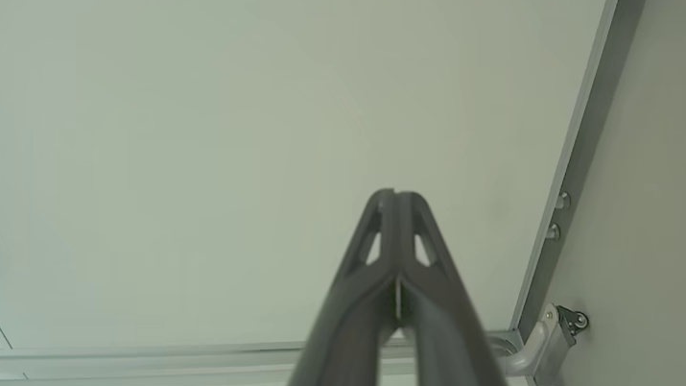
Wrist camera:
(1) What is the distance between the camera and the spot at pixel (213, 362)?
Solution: Approx. 1.086 meters.
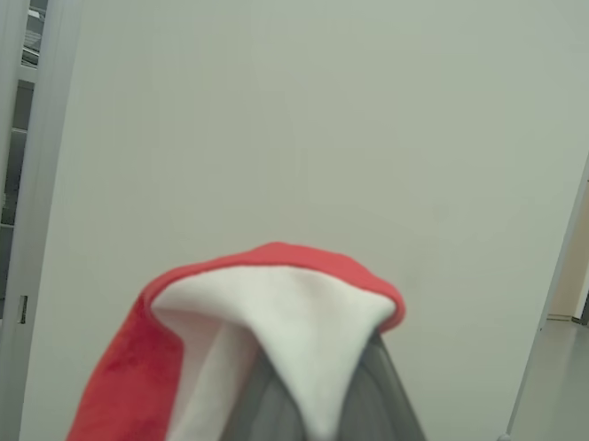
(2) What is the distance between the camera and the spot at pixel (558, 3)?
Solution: Approx. 0.809 meters.
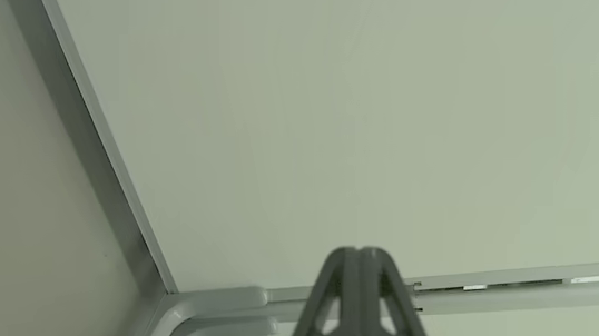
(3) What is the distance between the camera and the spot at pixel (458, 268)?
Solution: Approx. 0.843 meters.
